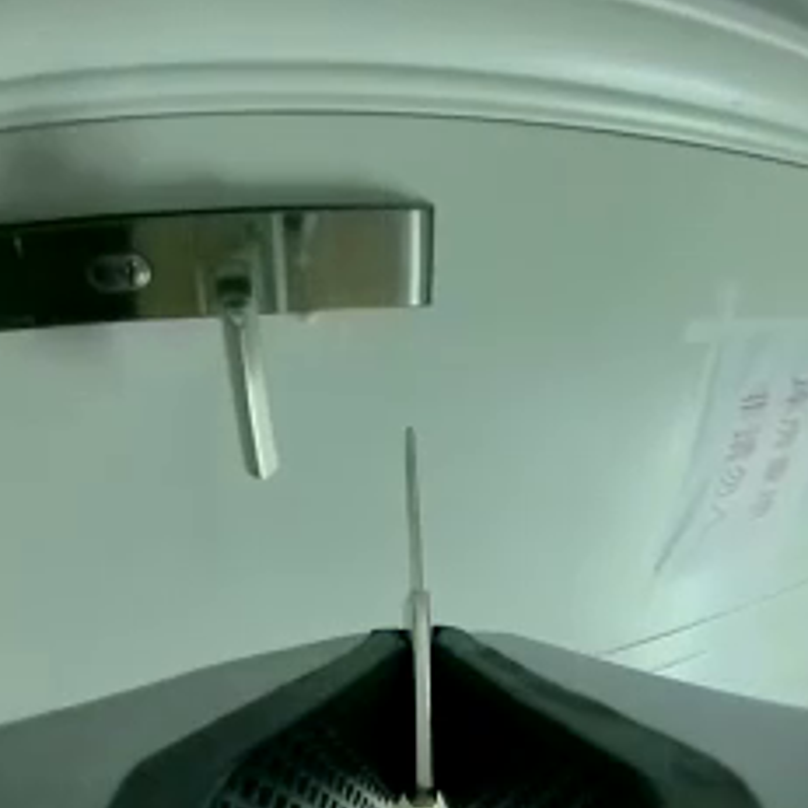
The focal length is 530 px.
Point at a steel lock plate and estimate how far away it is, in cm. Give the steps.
Pixel: (187, 271)
Endpoints: (179, 209), (186, 318)
Span in pixels = √((186 - 179)² + (318 - 209)²) = 109 px
Physical span ≈ 6.8 cm
Depth = focal length · physical span / span in pixels = 530 · 6.8 / 109 = 33.1 cm
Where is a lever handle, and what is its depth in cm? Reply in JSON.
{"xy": [253, 397], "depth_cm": 29.7}
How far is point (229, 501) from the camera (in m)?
0.391
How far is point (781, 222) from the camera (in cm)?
41.6
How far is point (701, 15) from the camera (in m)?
0.305
